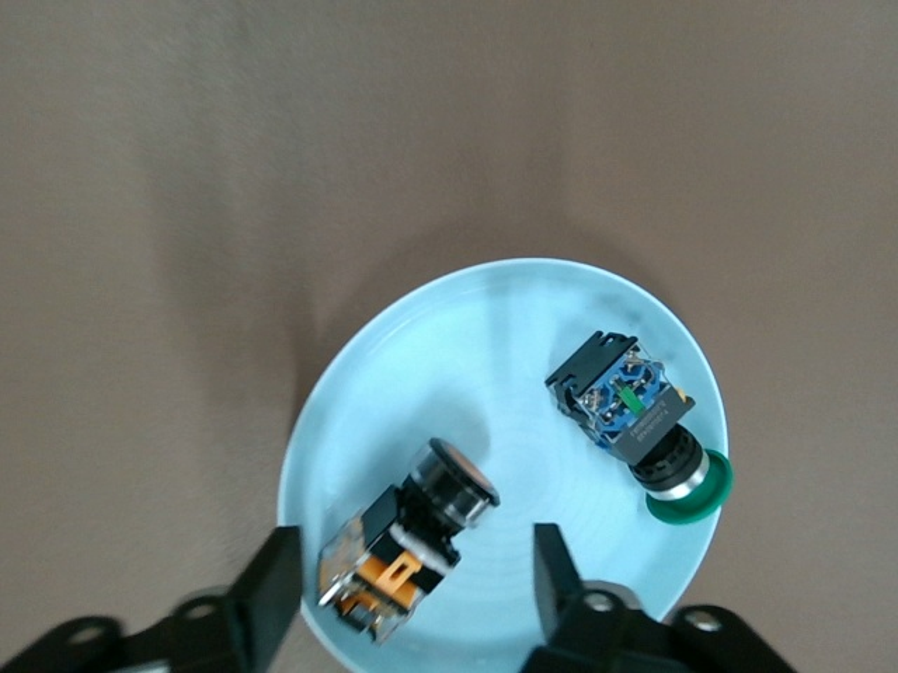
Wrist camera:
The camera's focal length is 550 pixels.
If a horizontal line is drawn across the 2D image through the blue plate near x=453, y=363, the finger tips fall below it.
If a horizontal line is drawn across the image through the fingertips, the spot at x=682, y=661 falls below it.
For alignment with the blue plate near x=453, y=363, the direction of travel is right.
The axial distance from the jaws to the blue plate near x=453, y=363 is 5 centimetres.
